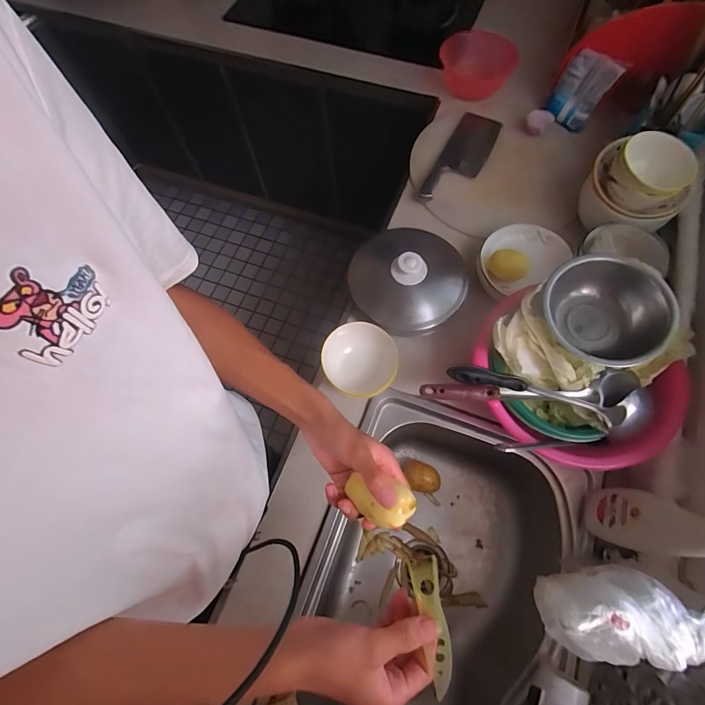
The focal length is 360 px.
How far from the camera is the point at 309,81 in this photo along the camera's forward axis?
1.05m

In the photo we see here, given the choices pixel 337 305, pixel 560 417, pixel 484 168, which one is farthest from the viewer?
pixel 484 168

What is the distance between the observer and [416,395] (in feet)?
2.19

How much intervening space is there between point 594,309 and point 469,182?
429 mm

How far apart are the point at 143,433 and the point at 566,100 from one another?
1089mm

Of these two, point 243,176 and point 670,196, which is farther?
point 243,176

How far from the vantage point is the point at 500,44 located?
34.25 inches

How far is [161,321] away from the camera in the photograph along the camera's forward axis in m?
0.31

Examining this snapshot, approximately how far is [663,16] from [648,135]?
0.25 metres

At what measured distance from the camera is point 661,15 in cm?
68.9

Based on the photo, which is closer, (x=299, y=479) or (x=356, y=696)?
(x=356, y=696)

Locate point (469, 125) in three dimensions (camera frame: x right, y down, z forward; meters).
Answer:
(0.280, -0.541, 0.870)

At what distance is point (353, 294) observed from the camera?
71.6 centimetres

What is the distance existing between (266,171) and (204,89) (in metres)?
0.35

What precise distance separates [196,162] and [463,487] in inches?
65.31

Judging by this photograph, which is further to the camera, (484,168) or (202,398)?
(484,168)

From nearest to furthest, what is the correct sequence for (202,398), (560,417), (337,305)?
(202,398)
(560,417)
(337,305)

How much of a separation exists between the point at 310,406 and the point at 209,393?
109 millimetres

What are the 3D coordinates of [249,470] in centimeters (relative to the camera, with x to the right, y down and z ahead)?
(-13.1, 15.2, 46.1)

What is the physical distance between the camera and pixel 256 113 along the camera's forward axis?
1.33 metres

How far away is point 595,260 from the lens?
55.6cm

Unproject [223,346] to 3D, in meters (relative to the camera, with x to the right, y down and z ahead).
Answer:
(-0.144, -0.006, 0.409)

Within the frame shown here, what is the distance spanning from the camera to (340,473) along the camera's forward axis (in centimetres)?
42.3
